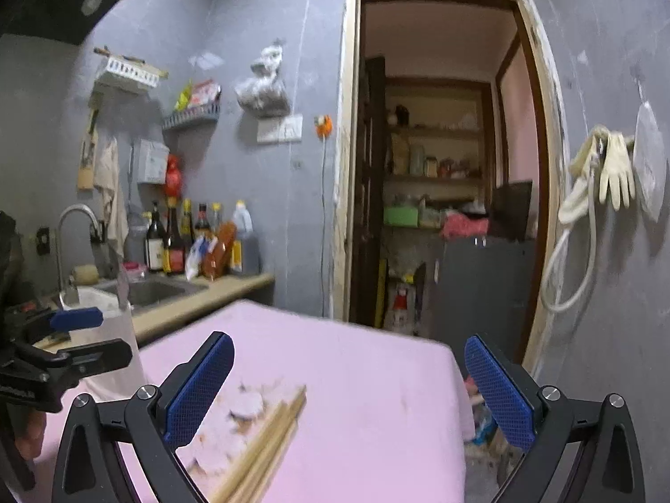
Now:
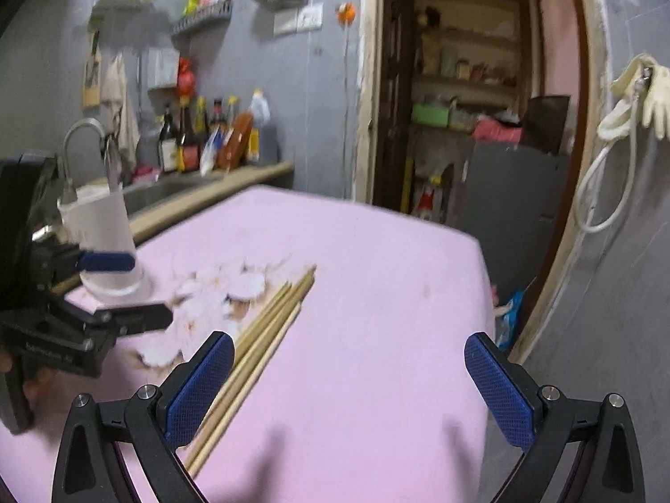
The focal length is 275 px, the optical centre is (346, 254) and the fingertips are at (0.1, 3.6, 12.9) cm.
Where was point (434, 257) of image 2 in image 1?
[410, 369]
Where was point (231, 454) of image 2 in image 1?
out of view
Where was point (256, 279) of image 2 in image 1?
[254, 398]
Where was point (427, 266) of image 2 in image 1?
[404, 378]
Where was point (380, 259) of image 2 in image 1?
[363, 377]
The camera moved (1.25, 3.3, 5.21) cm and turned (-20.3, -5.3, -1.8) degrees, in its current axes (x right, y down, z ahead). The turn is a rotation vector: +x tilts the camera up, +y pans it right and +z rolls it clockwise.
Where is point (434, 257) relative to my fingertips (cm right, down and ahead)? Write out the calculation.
Match in image 1: (410, 369)
Lens distortion: too large to triangulate
Depth ~ 35.6 cm
Right of the camera ~ 11.8 cm
Down from the camera ~ 0.4 cm
Offset = (right, down, depth) - fingertips = (11.8, 0.4, 35.6) - (0.1, 3.6, 12.9) = (11.7, -3.2, 22.7) cm
Between the fingers? no
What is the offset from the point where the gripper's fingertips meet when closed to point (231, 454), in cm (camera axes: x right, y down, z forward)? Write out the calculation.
Match in image 1: out of view, so can't triangulate
Depth ~ 12.9 cm
Right of the camera ~ -7.3 cm
Down from the camera ~ 12.7 cm
Offset = (right, down, depth) - fingertips = (-7.3, 12.7, 12.9) - (0.1, 3.6, 12.9) = (-7.4, 9.1, 0.0) cm
Between the fingers? no
